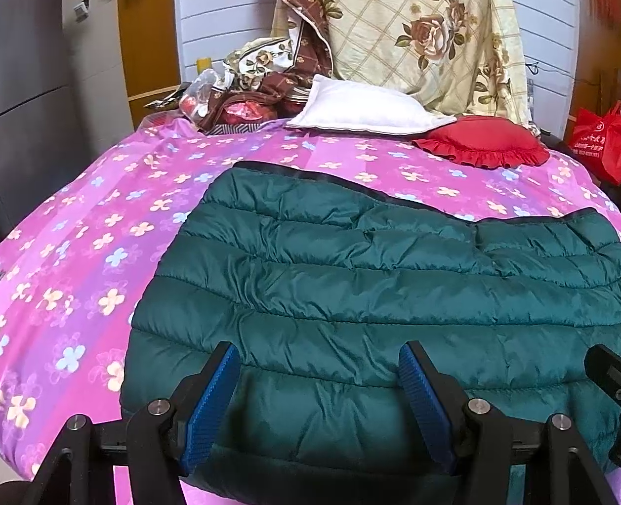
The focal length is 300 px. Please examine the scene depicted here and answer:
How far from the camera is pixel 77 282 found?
33.0cm

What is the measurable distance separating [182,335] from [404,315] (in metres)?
0.123

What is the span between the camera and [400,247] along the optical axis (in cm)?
19.8

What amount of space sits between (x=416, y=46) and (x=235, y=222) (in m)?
1.006

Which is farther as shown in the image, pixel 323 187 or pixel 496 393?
pixel 323 187

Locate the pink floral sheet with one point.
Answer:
(72, 252)

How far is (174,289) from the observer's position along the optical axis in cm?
17.3

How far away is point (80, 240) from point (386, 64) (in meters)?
1.054

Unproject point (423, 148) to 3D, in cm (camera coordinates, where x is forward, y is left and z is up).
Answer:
(66.5, -26.7, 25.2)

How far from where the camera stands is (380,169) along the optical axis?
56.3cm

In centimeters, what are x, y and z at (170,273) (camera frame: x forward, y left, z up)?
(18.5, 9.2, -1.3)

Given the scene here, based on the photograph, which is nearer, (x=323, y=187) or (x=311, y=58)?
(x=323, y=187)

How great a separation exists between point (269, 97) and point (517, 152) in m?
0.766

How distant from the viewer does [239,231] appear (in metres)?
0.219

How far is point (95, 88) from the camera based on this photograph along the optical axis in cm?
117.3

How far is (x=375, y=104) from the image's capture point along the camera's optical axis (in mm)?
740

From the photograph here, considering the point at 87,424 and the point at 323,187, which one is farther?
the point at 323,187

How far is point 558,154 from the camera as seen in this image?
25.25 inches
